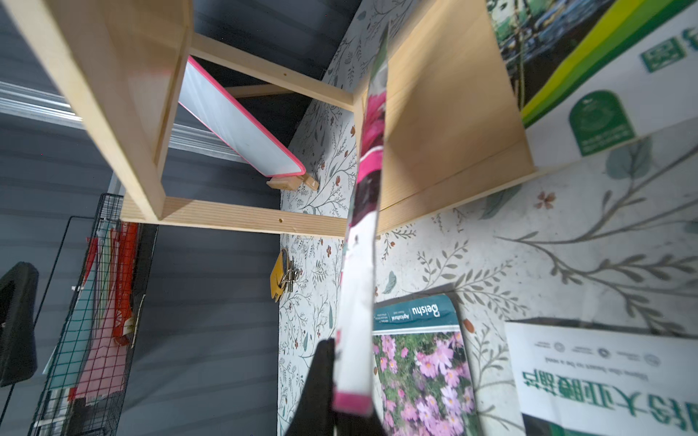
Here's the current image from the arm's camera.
What distance separates the spot at pixel (125, 224) from the camera?
approx. 423 millimeters
By how much does the camera's distance to the spot at pixel (294, 325) exceed its distance to the spot at pixel (499, 274)?
approx. 330 millimeters
I want to know how far the spot at pixel (546, 343) is from the camera.
approx. 134 millimeters
Say which is more distant from the camera: the spot at pixel (306, 183) or the spot at pixel (234, 297).
the spot at pixel (234, 297)
